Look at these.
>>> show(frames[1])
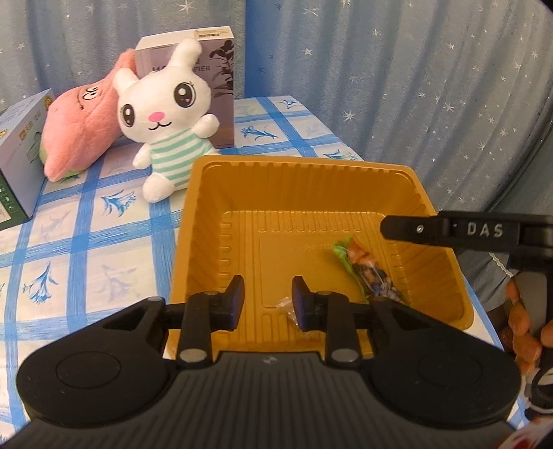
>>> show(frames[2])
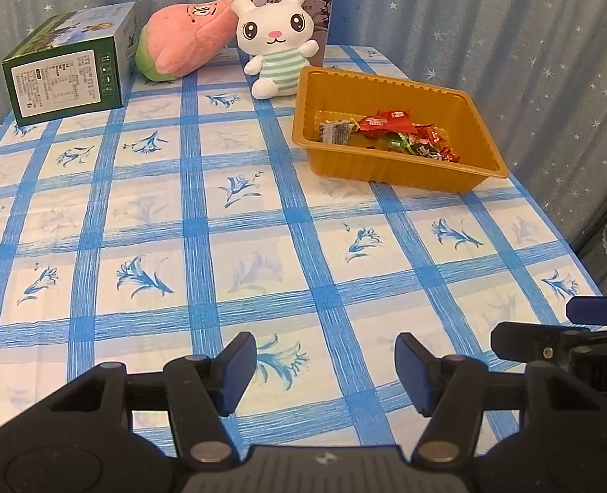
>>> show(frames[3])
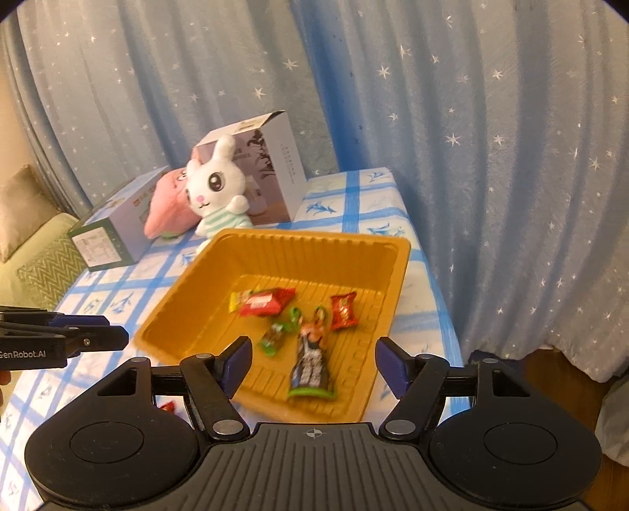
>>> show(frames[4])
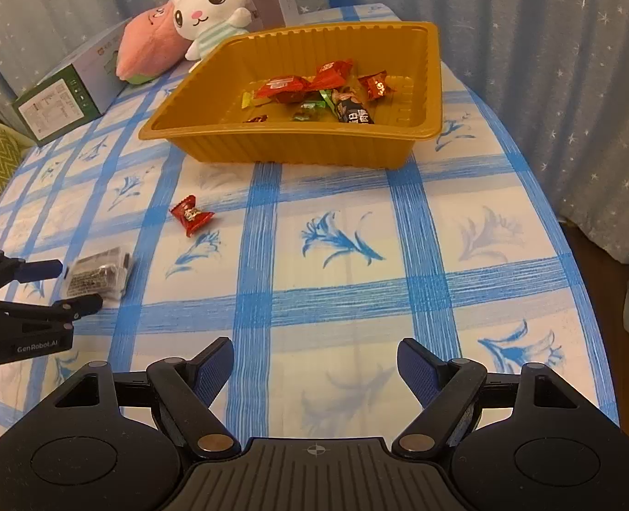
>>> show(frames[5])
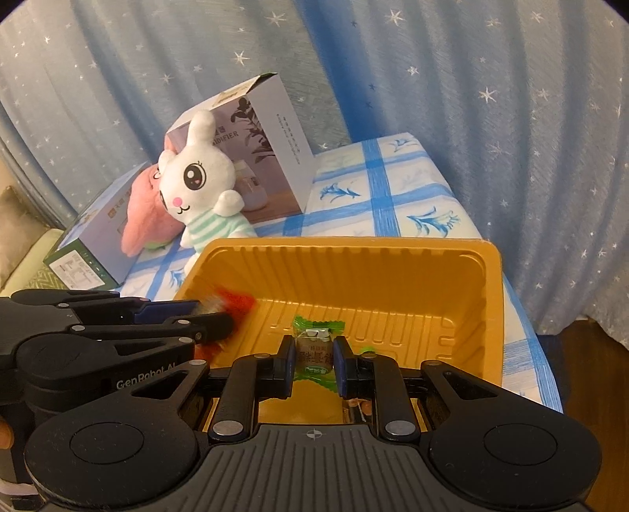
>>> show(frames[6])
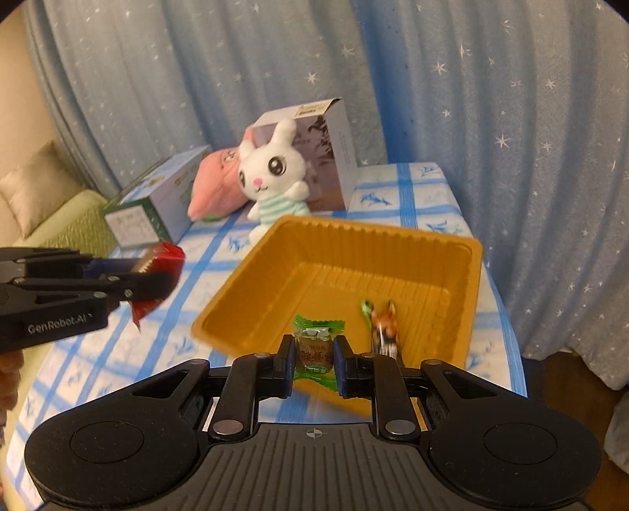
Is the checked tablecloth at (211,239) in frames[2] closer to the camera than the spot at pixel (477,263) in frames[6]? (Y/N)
N
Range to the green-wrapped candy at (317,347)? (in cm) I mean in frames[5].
13.9 centimeters
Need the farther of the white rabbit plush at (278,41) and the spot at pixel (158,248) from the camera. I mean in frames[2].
the white rabbit plush at (278,41)
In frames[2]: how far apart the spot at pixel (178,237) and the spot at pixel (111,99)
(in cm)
32.7 centimeters
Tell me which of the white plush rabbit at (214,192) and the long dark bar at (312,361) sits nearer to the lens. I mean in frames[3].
the long dark bar
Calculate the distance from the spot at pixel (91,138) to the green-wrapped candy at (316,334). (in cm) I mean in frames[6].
156.7 centimeters
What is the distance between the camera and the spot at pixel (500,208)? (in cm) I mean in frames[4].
24.2 centimeters
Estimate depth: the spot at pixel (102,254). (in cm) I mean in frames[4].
29.4 centimeters
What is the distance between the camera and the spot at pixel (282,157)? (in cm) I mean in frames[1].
28.6 centimeters
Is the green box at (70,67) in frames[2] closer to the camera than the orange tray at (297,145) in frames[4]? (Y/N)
N
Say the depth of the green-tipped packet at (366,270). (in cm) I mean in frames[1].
25.7 centimeters
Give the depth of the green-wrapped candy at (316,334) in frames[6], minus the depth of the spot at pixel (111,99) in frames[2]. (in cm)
-40.8 centimeters
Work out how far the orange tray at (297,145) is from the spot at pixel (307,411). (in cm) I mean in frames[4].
20.3 centimeters
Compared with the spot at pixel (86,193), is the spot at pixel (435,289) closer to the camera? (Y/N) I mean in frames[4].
Y
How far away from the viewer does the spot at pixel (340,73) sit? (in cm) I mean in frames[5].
44.2 centimeters
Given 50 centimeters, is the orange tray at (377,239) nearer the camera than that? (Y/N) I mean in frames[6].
Y
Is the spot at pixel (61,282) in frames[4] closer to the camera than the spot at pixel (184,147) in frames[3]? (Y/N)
Y
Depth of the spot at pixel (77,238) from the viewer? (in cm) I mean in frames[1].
26.5 centimeters
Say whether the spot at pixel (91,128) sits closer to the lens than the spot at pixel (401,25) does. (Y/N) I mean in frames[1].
Y
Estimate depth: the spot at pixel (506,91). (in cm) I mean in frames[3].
36.8 centimeters
